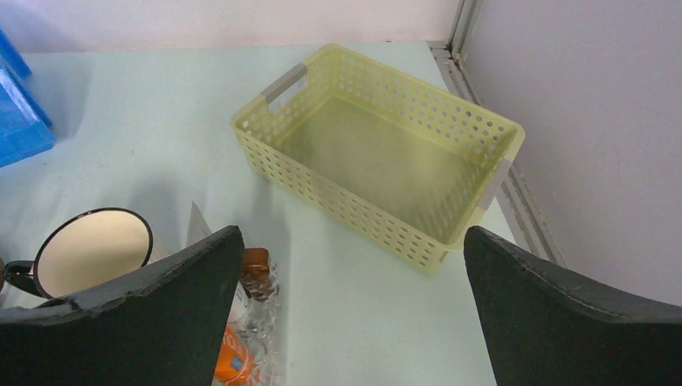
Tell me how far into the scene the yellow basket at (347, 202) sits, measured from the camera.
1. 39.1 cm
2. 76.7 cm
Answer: 1. 39.1 cm
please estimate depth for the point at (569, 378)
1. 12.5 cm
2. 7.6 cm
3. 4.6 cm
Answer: 2. 7.6 cm
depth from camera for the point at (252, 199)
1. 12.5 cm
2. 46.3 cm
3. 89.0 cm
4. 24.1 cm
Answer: 2. 46.3 cm
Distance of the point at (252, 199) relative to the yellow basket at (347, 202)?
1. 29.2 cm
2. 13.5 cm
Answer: 2. 13.5 cm
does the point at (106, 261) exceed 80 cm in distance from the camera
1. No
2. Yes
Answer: 1. No
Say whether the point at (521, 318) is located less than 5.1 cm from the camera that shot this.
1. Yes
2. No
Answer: 2. No
